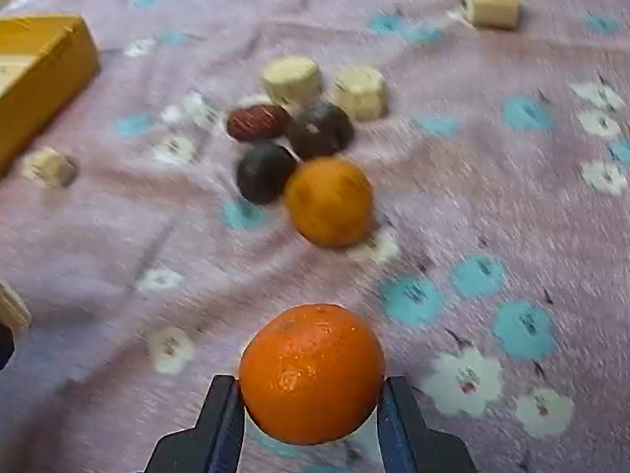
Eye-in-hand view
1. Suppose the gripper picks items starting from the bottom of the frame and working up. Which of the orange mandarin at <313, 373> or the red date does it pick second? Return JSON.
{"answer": "the red date"}
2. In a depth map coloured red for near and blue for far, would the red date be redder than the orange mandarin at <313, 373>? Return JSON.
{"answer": "no"}
